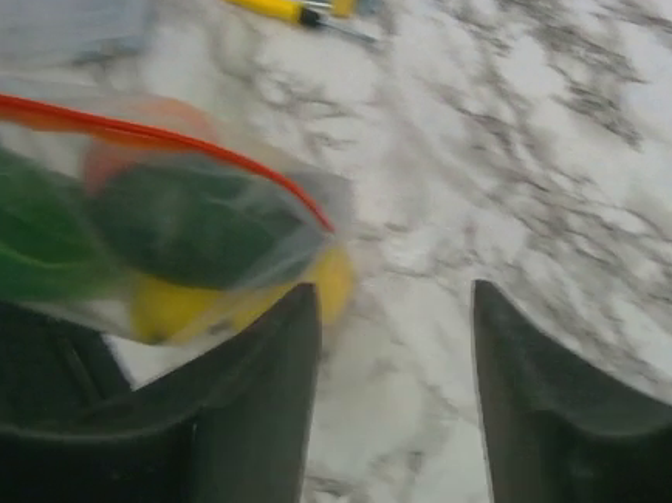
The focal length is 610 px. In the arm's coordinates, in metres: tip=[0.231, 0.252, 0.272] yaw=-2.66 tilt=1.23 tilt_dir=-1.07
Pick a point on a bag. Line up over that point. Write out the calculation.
Bag: pixel (130, 218)
Where the gripper would land: (431, 388)
Error right in the picture ≈ -0.110 m
Error up in the picture ≈ 0.050 m
Picture right, in the arm's axes = (cos(yaw), sin(yaw)) = (cos(-2.66), sin(-2.66)) = (-0.886, -0.463)
Picture up, in the arm's axes = (-sin(yaw), cos(yaw)) = (0.463, -0.886)
Move = error right × picture right + error up × picture up = -0.110 × (-0.886, -0.463) + 0.050 × (0.463, -0.886) = (0.121, 0.007) m
Target = tip + move = (0.231, 0.252) + (0.121, 0.007) = (0.352, 0.259) m
Distance to move = √(0.121² + 0.007²) = 0.121 m
Already lined up (within 0.02 m)? 0.121 ≥ 0.02, so no
